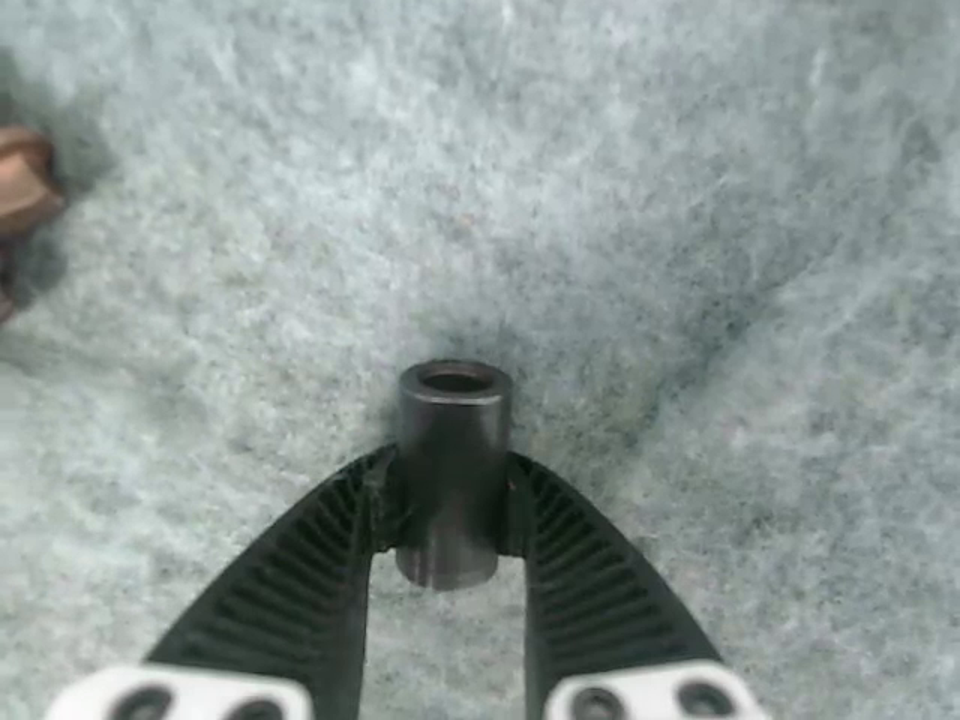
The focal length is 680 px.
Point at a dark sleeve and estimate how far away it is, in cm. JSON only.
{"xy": [453, 435], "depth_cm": 10.2}
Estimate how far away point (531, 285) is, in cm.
11.2
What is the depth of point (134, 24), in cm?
10.0
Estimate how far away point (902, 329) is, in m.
0.114
